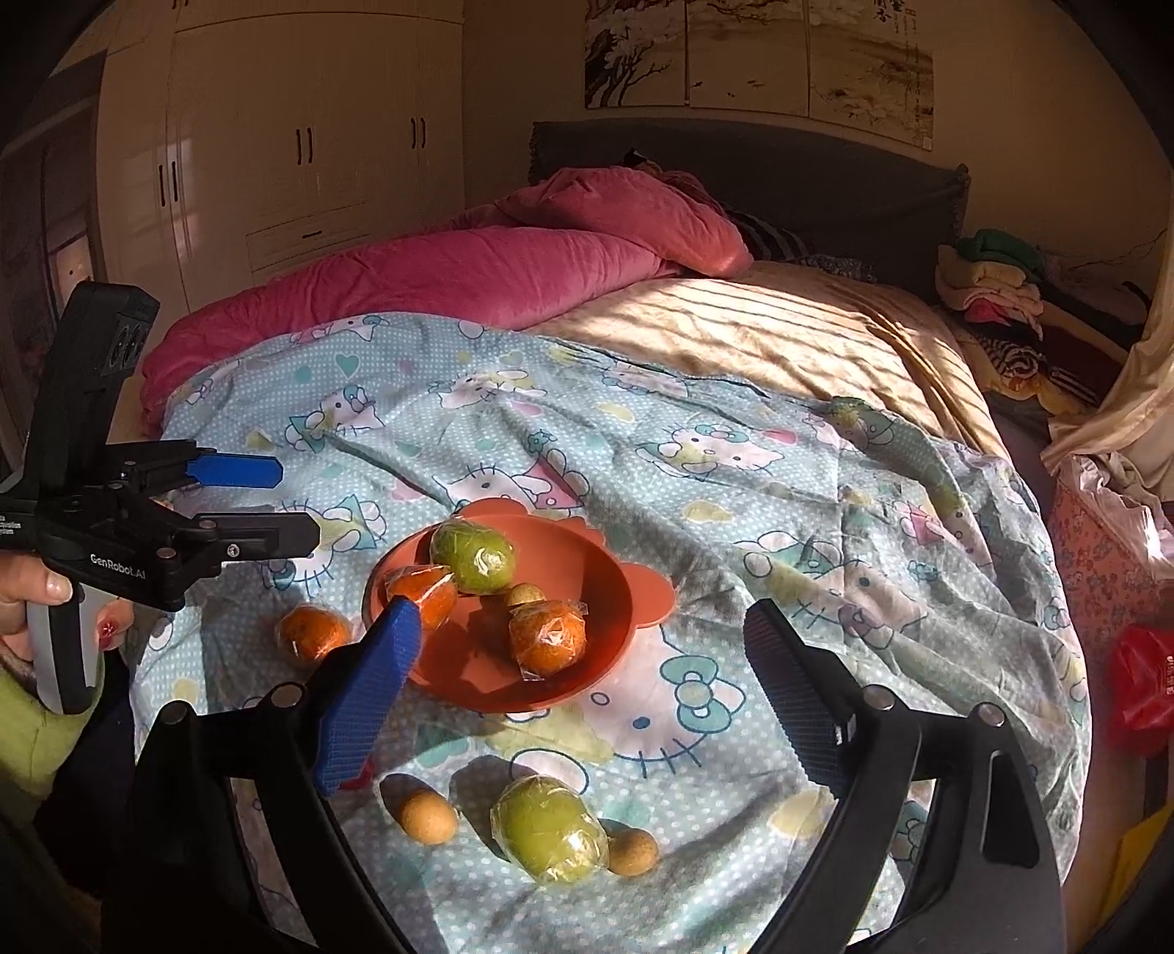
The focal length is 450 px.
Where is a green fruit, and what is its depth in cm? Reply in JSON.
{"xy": [483, 561], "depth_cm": 24.7}
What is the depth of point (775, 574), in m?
0.245
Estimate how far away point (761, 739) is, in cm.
17.3
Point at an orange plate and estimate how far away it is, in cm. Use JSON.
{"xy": [467, 667], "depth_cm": 21.8}
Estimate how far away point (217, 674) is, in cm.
19.2
